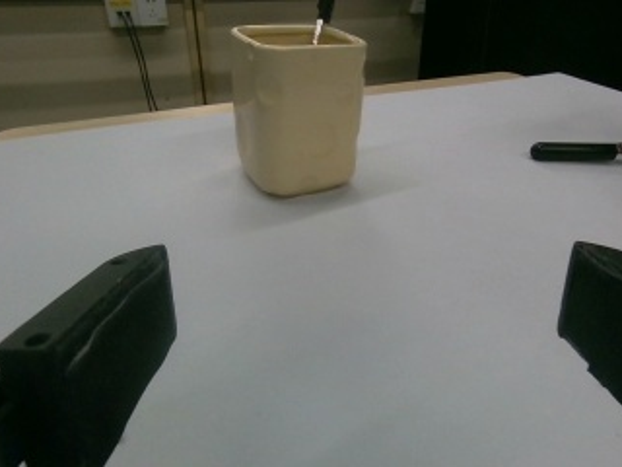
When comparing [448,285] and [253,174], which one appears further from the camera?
[253,174]

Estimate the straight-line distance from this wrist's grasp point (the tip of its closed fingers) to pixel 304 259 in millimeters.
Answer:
154

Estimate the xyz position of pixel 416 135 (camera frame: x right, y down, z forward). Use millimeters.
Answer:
(112, -104, 441)

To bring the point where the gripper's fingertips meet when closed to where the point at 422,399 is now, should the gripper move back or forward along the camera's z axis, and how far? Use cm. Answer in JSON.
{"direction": "forward", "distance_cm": 7.3}

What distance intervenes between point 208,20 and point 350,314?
1.447 metres

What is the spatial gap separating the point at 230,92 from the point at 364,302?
4.861 feet

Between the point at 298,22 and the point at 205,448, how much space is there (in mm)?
1633

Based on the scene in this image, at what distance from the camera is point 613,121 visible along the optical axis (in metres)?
0.493

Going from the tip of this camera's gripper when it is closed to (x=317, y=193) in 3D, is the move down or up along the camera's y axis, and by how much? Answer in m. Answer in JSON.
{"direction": "up", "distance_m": 0.039}

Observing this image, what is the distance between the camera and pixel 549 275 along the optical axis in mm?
257

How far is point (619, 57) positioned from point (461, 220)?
109.8 cm

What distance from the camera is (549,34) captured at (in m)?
1.221

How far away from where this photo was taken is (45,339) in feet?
0.202

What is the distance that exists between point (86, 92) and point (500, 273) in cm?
141.3

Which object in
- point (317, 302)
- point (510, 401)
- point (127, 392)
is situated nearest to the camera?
point (127, 392)

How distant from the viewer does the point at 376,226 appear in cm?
29.8

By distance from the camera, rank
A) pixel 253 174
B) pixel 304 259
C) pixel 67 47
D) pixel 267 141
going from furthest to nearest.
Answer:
1. pixel 67 47
2. pixel 253 174
3. pixel 267 141
4. pixel 304 259

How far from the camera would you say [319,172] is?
32.0 cm

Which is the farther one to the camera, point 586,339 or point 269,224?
point 269,224

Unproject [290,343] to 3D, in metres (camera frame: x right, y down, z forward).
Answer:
(-0.010, 0.055, 0.211)

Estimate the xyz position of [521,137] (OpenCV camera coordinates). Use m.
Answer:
(0.228, -0.104, 0.446)

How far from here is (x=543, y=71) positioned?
49.92 inches

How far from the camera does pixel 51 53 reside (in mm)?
1226

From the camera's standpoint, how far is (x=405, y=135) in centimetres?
44.0

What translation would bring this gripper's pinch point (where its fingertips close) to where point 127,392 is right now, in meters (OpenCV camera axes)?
(-0.046, 0.021, -0.037)

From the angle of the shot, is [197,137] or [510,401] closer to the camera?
[510,401]

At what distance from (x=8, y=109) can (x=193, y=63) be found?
0.562 m
